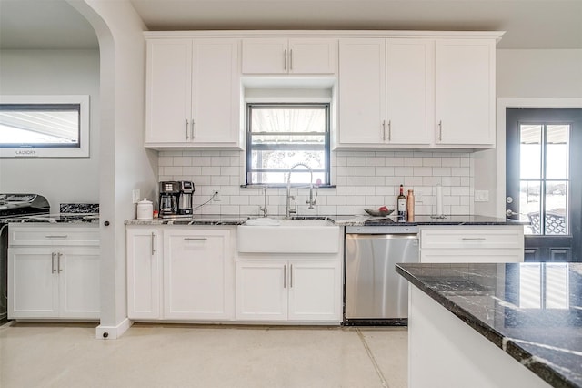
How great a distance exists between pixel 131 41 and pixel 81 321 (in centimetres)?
244

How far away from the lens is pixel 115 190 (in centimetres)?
223

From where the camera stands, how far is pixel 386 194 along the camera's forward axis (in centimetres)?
297

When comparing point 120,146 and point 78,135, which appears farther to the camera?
point 78,135

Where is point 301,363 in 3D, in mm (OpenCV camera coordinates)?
(70, 1130, 1903)

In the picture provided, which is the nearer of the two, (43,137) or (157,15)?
(157,15)

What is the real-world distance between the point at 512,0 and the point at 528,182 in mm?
1729

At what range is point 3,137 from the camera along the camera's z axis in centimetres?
300

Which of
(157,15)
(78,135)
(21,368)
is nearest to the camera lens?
(21,368)

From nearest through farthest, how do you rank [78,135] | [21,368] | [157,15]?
[21,368], [157,15], [78,135]

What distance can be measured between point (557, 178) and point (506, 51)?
1.42 m

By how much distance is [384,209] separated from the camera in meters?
2.71

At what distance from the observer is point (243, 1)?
2359mm

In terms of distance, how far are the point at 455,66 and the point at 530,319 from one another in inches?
106

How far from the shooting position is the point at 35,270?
7.68ft

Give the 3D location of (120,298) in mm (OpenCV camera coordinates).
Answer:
(-1363, 832, 2283)

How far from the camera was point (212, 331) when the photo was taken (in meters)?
2.33

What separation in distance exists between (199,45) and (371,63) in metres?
1.57

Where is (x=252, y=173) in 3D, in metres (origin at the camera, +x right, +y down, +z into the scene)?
(-0.41, -0.22, 3.04)

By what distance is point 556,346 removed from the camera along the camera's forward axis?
0.46 metres

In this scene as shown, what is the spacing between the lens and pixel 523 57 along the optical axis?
300cm

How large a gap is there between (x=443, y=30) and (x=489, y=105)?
34.0 inches

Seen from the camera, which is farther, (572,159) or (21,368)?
(572,159)
